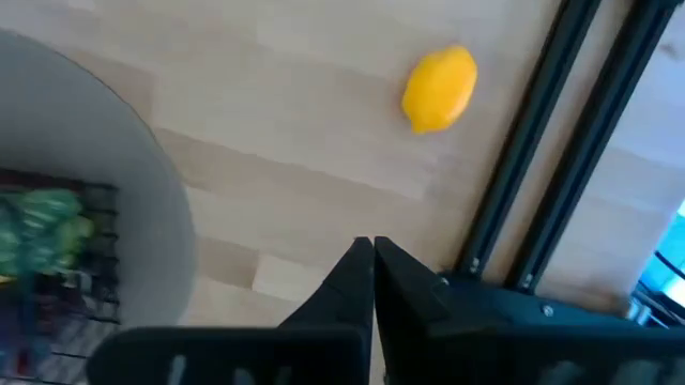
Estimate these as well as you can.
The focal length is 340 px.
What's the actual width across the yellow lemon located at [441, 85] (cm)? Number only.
5.0
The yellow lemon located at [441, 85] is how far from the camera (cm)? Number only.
26.5
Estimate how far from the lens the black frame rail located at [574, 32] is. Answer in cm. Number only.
26.9
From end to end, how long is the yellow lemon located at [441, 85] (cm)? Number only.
7.3
